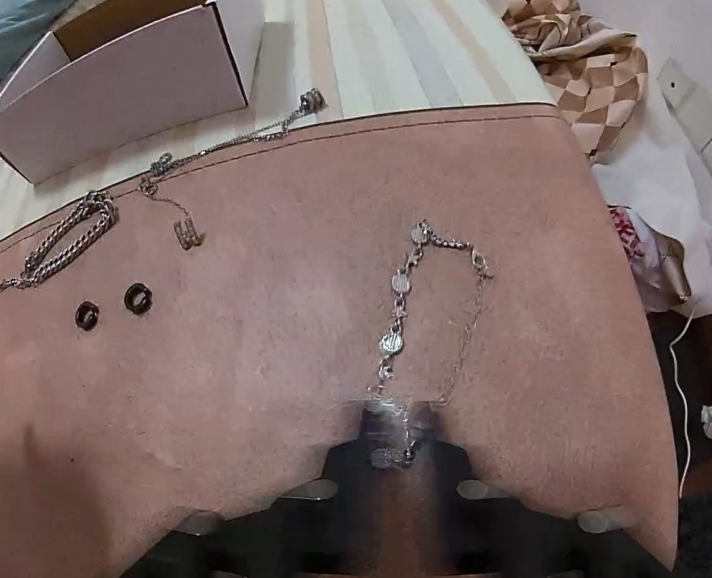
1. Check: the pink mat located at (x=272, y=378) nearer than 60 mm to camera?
no
